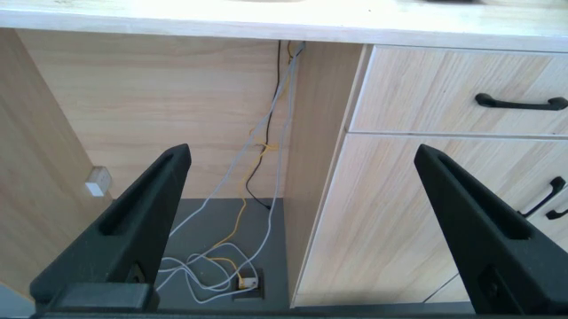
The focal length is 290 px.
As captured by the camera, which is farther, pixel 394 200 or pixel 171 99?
pixel 171 99

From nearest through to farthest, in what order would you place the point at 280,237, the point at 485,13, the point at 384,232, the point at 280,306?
the point at 485,13 < the point at 384,232 < the point at 280,306 < the point at 280,237

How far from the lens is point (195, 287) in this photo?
39.94 inches

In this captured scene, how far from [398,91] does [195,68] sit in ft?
1.979

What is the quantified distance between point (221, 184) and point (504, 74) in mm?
980

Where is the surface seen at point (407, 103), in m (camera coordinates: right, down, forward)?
(0.174, -0.088, 0.404)

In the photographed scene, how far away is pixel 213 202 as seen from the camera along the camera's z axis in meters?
1.200

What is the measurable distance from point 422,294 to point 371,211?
0.535 metres

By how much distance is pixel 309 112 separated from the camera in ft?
2.160

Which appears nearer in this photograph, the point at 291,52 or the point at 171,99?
the point at 291,52

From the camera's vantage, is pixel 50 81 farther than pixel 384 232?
Yes

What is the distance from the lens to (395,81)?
0.374 metres

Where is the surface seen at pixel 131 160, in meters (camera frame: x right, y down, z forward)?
(-0.545, -0.024, 1.067)

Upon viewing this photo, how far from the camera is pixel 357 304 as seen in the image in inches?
36.43

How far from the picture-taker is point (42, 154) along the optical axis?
80.4 cm

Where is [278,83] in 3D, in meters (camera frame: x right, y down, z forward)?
(-0.011, -0.242, 0.851)

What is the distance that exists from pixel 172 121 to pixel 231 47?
326mm

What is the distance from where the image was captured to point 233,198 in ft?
4.049

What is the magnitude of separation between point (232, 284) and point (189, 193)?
41.8 cm

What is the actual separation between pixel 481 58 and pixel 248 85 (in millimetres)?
616

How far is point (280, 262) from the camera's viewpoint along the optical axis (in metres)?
1.084

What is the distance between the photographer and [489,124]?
0.447 m

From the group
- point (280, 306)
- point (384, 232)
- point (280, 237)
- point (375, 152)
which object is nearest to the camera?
point (375, 152)
